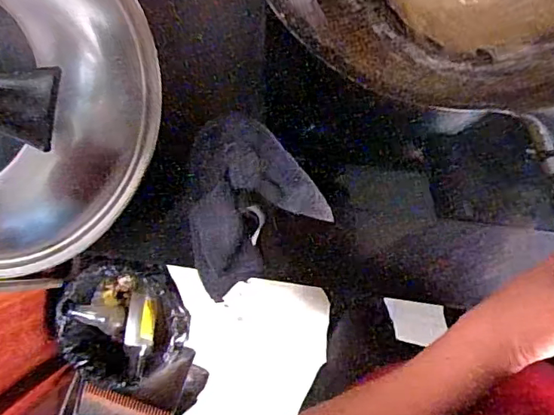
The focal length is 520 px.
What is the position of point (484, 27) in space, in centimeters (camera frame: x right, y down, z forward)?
(15.7, -13.8, 39.9)

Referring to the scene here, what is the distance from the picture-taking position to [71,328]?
1.168 m

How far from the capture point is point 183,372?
1.339 meters

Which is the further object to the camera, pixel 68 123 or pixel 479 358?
pixel 68 123

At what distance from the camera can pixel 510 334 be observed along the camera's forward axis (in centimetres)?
32.3

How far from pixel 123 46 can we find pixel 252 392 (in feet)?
3.980

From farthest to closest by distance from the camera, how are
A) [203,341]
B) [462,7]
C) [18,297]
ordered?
[203,341], [18,297], [462,7]

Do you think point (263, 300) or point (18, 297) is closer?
point (18, 297)

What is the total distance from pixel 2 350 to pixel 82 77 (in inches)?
34.48

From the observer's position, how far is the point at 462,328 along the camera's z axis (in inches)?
13.18

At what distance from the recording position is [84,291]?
1.137 metres

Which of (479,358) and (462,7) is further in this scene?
(462,7)

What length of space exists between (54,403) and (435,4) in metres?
1.183

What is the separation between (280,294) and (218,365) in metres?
0.256

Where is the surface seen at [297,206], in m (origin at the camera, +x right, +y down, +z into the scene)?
(0.019, -0.001, 0.495)

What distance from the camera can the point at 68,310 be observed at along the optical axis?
1134mm

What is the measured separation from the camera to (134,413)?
1317mm

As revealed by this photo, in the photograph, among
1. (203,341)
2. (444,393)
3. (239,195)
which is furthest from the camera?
(203,341)

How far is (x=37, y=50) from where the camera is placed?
401mm

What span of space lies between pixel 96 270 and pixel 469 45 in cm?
96.7

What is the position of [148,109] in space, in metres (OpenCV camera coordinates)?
(-0.107, -0.081, 0.421)

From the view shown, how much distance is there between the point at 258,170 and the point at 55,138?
0.583 ft

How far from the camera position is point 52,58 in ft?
1.319
